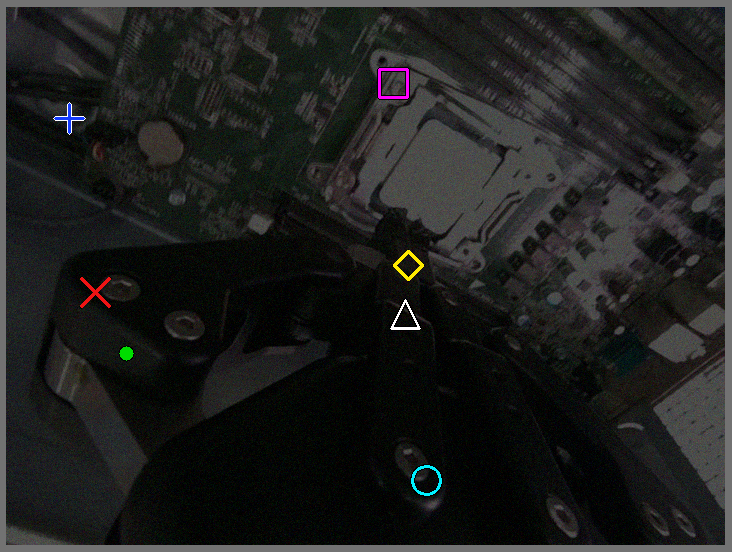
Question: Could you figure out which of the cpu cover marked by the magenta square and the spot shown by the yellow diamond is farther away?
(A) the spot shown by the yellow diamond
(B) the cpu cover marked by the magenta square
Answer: (B) the cpu cover marked by the magenta square

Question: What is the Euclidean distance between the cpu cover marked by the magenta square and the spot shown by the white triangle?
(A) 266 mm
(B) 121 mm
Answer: (B) 121 mm

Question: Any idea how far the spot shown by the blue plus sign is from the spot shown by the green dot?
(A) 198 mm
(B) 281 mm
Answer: (A) 198 mm

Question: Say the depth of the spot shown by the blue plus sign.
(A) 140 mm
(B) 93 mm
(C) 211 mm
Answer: (C) 211 mm

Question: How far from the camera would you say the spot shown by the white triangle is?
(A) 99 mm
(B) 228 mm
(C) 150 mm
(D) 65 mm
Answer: (A) 99 mm

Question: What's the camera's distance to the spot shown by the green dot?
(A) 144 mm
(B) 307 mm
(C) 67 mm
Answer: (C) 67 mm

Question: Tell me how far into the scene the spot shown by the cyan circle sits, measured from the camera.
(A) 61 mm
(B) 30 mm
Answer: (A) 61 mm

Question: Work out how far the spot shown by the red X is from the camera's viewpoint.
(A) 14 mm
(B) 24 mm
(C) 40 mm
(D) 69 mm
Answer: (D) 69 mm

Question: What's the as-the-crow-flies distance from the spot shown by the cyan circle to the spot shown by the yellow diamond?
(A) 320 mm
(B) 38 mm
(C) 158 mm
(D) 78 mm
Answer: (D) 78 mm

